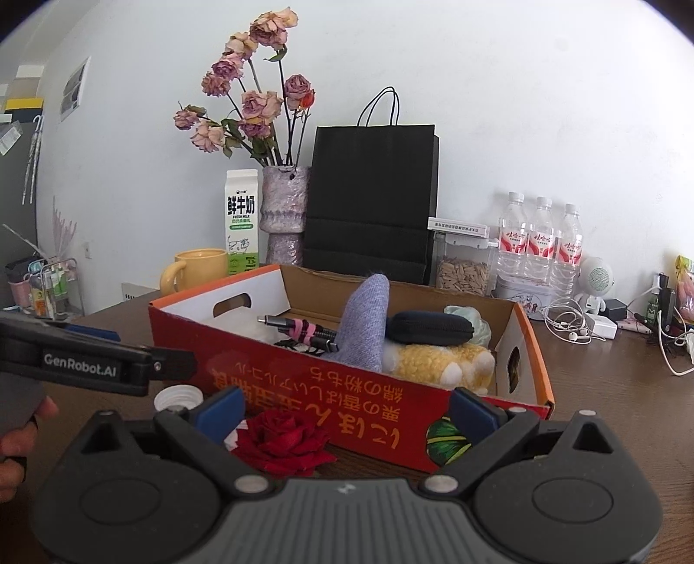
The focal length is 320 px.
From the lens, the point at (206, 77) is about 21in away.
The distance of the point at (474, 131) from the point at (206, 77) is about 24in.
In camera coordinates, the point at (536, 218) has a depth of 22in.
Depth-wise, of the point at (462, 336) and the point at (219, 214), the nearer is the point at (462, 336).
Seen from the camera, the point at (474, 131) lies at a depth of 22in.
